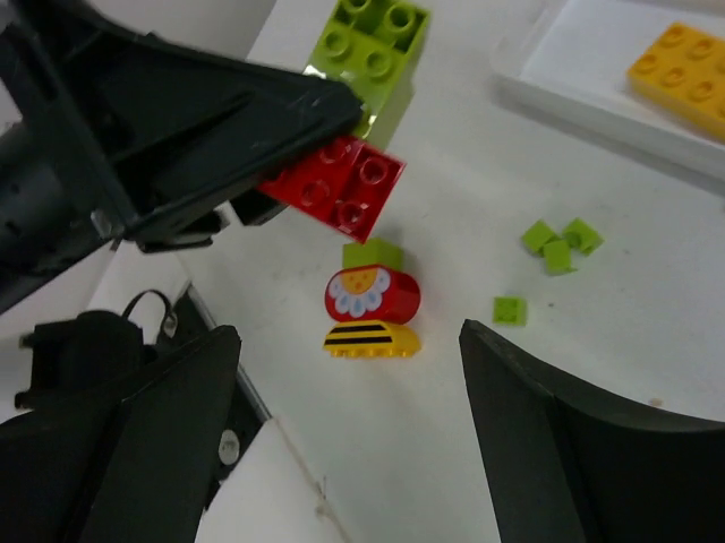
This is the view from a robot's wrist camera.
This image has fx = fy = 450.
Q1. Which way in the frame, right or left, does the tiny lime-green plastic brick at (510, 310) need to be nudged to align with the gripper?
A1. left

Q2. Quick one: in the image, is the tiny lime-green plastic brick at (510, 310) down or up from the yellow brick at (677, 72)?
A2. down

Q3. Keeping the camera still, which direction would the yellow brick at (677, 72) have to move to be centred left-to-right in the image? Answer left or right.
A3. left

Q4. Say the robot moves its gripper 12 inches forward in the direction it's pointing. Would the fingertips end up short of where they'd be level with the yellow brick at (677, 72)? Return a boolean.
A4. false

